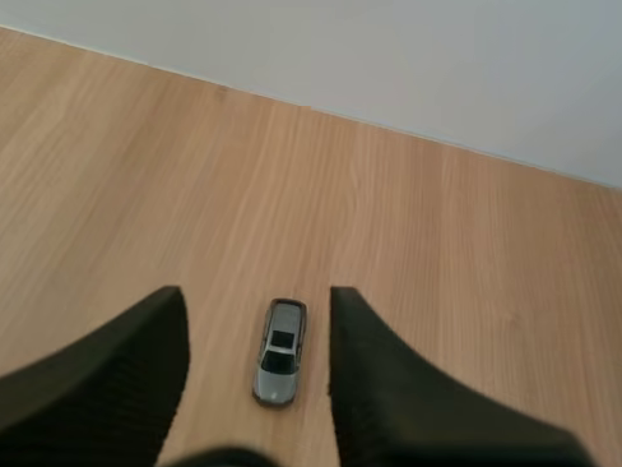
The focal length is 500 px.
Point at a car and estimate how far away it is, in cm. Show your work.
Pixel: (287, 317)
Edges: (272, 405), (289, 299)
Size in the image = √((289 − 272)² + (405 − 299)²) = 107 px
Actual size ≈ 6.3 cm
Distance = focal length × actual size ÷ size in the image = 500 × 6.3 ÷ 107 = 29.4 cm
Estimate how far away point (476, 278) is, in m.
0.379
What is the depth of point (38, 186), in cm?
36.0
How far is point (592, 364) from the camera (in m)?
0.353
